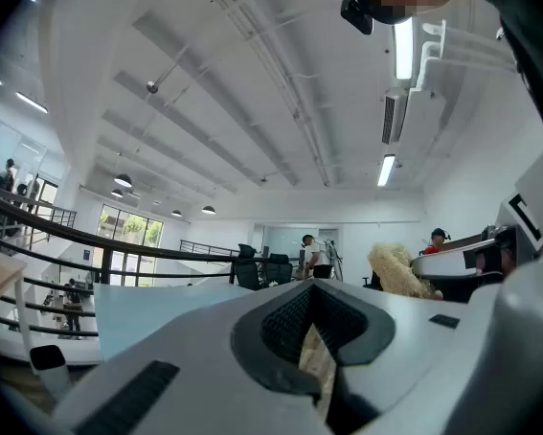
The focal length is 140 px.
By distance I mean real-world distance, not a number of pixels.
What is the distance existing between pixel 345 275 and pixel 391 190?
118.64 inches

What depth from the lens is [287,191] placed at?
5.470m

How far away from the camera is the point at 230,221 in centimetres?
645.3

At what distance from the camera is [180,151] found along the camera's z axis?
13.098 feet

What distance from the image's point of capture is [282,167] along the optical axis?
4.254 metres

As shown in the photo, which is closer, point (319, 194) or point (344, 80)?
point (344, 80)

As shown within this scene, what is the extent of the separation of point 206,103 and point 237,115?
75.9 cm

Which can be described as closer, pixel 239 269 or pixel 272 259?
pixel 239 269

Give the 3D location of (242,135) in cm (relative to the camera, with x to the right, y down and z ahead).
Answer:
(-73.6, -205.5, 326.9)

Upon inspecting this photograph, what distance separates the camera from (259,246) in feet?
22.075

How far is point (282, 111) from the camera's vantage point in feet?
7.848

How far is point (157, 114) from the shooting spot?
2466 millimetres

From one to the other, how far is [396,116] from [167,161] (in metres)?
6.368

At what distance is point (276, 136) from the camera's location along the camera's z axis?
3.139 meters

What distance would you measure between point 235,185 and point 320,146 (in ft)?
13.727

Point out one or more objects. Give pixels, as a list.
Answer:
- sponge (395, 268)

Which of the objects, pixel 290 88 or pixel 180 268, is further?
pixel 180 268

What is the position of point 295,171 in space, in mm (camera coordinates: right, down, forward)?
(786, -1499, 4541)
